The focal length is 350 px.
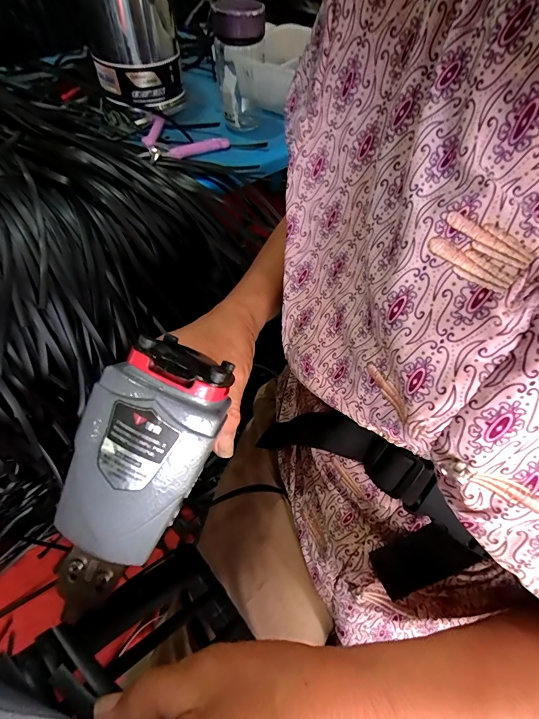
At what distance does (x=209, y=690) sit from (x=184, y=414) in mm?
116

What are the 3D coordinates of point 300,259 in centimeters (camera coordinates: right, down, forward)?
(2.3, -7.3, 25.4)

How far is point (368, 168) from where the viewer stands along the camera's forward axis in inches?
8.04

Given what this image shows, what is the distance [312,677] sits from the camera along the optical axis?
0.151m

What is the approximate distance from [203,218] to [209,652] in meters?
0.496

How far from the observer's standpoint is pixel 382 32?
0.583 ft

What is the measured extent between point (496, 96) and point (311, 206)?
11.8 cm

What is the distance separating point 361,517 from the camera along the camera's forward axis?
0.866ft

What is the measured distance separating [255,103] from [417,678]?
78.2 cm

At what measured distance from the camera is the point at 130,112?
24.93 inches

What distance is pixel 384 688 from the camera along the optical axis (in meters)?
0.155

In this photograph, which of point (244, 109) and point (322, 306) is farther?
point (244, 109)

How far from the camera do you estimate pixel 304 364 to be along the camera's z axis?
0.815 ft

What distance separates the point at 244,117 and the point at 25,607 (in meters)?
0.990

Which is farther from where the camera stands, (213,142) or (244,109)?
(244,109)

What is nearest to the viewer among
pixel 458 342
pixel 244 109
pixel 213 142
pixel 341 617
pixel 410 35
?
pixel 458 342

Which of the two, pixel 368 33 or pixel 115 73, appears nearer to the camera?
pixel 368 33

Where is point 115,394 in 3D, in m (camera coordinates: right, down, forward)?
(-0.068, 0.016, 0.155)

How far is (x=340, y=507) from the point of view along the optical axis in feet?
0.850

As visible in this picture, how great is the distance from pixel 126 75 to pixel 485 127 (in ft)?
2.192

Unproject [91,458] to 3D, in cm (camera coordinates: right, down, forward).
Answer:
(-8.3, 4.6, 16.1)

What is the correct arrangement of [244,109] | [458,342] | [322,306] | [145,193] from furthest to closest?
[244,109] > [145,193] > [322,306] > [458,342]

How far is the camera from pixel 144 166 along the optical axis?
54.2 centimetres
